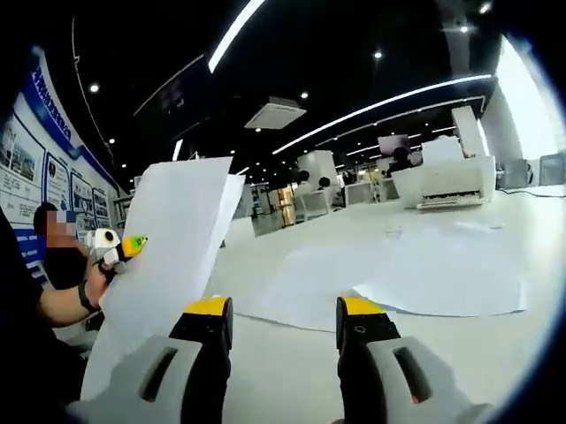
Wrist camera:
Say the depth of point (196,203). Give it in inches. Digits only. 8.9
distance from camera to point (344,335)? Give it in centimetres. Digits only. 6.5
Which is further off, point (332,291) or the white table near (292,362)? point (332,291)
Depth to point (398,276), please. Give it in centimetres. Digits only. 18.6
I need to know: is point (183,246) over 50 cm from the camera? No.
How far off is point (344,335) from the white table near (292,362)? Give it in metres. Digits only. 0.071
